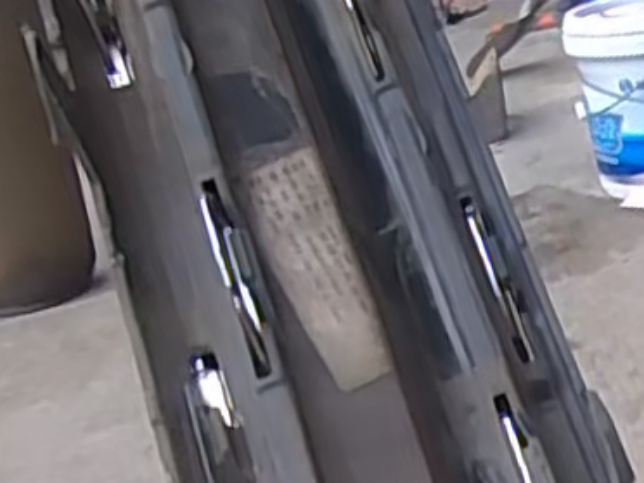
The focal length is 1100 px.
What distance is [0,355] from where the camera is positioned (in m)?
1.355

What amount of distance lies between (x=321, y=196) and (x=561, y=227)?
51.15 inches

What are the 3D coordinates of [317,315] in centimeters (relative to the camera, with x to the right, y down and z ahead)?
(-0.1, 1.5, 22.0)

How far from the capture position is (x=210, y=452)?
0.691 ft

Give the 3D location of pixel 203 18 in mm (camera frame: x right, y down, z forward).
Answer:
(-25, -48, 238)

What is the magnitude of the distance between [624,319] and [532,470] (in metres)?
0.976

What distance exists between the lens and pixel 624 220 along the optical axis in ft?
4.807

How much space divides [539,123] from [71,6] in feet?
6.291

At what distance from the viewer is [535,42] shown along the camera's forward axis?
2.754 m

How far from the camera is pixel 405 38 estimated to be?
26.2 centimetres

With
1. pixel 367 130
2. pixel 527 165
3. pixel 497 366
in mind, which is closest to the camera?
pixel 497 366

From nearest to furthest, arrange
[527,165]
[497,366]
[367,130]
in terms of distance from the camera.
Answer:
[497,366] < [367,130] < [527,165]

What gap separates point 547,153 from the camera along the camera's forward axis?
1846 millimetres

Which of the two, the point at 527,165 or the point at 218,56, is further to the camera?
the point at 527,165

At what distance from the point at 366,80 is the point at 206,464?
89 millimetres

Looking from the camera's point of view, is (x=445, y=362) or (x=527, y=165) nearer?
(x=445, y=362)

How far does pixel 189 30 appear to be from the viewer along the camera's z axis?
0.777 feet

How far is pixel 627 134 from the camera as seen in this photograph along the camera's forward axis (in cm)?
149.3

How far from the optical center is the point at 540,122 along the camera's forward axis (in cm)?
209.1

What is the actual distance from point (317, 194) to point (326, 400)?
0.044 m

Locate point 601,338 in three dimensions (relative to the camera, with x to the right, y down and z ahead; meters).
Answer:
(0.290, 0.101, 1.117)

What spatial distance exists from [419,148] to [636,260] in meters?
1.134
